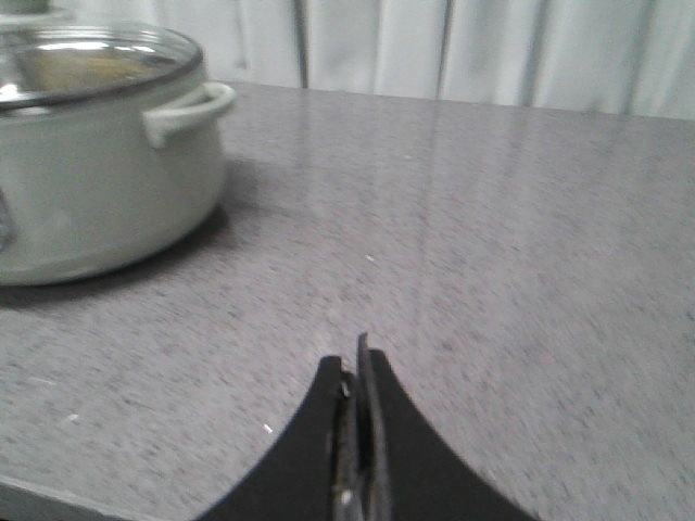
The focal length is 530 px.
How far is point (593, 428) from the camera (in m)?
0.285
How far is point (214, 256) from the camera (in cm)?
42.0
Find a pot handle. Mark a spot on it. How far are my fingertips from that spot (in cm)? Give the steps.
Where the fingertips would meet: pixel (357, 394), depth ≈ 11.7 cm
Pot handle: pixel (181, 111), depth ≈ 34.7 cm
Forward = object depth - fingertip depth = 34.7 - 11.7 = 23.0 cm
Right of the fingertips ≈ -10.8 cm
Down from the fingertips ≈ -12.0 cm
Distance = √(forward² + right² + down²) = √(23.0² + (-10.8)² + (-12.0)²) = 28.1 cm
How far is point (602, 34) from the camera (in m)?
0.651
